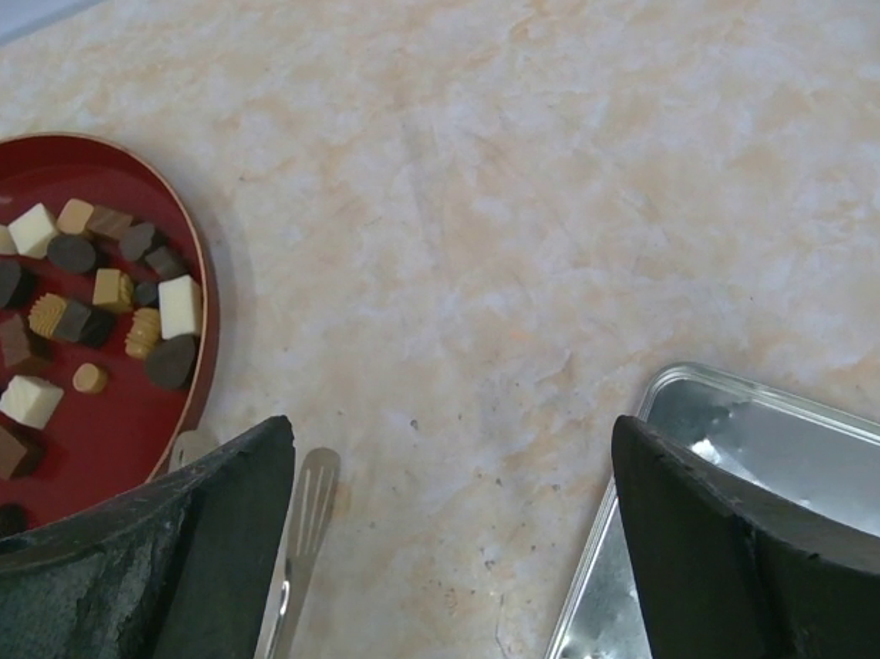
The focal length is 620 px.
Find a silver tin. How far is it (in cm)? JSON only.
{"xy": [877, 479], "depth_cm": 28.9}
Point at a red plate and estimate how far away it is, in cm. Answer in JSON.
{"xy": [111, 432], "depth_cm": 37.0}
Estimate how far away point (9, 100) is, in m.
0.466
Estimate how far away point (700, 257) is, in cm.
33.5
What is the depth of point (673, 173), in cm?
35.0
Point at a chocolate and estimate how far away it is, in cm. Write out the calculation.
Pixel: (169, 362)
Opposite edges: (163, 388), (176, 337)
Span in the image = √((176 − 163)² + (388 − 337)²) = 53 px
True span ≈ 3.0 cm
Depth = focal length × true span / span in the image = 620 × 3.0 / 53 = 35.1 cm
